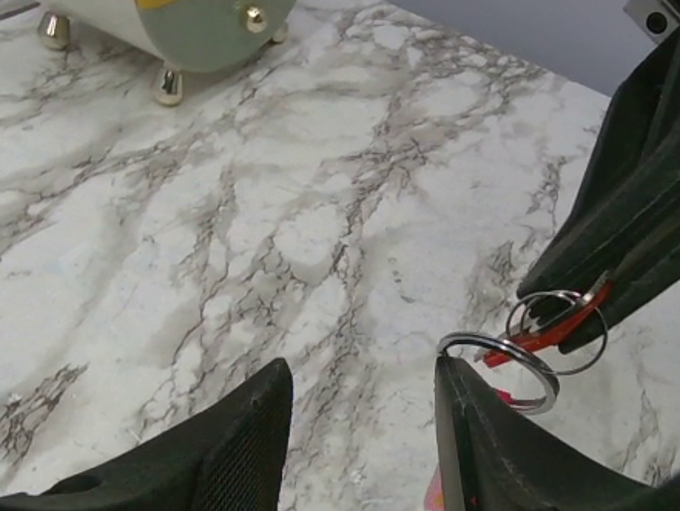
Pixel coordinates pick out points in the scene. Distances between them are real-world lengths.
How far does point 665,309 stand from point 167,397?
35.2 cm

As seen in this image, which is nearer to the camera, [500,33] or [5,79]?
[5,79]

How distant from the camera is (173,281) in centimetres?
39.5

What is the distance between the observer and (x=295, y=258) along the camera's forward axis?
42.2cm

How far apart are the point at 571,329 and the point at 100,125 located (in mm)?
456

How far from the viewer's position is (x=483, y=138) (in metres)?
0.555

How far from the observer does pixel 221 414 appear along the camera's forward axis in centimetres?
10.4

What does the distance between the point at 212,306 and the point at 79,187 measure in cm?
14.4

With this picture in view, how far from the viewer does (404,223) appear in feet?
1.510

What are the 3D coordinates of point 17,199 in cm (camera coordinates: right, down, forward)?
(-21.7, -3.7, 42.9)

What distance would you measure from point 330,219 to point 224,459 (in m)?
0.371

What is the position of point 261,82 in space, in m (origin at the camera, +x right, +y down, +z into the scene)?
(-0.071, -0.157, 0.570)

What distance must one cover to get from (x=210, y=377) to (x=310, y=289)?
0.091 meters

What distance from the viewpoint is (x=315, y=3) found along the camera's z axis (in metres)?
0.697

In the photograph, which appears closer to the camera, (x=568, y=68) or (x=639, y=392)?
(x=639, y=392)

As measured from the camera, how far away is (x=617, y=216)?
0.386 ft

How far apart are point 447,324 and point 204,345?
15.5 cm

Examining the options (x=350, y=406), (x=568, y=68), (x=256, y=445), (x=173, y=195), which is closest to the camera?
(x=256, y=445)

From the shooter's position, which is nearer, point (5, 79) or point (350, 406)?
point (350, 406)

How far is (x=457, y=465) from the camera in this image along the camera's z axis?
0.101m

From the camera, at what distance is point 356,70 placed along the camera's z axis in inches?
23.94

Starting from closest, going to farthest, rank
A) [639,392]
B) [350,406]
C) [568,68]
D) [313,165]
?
1. [350,406]
2. [639,392]
3. [313,165]
4. [568,68]

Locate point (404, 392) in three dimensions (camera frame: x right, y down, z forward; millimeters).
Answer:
(39, 82, 355)
